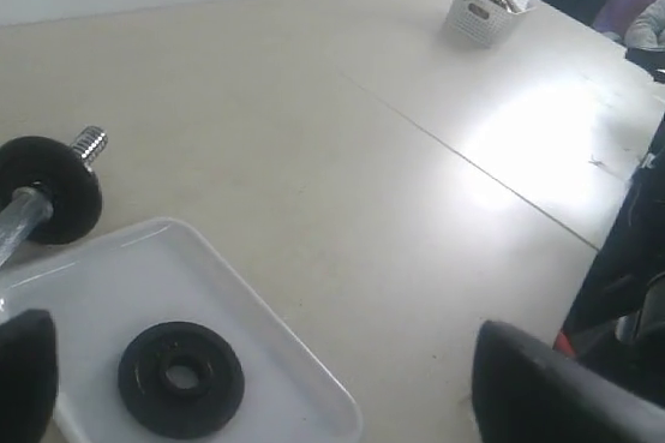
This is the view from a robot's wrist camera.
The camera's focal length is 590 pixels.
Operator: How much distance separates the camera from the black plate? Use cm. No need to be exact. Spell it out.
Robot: forty-three centimetres
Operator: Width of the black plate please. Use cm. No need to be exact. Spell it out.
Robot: nine centimetres
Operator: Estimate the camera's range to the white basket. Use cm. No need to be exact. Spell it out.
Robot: one hundred twenty-two centimetres
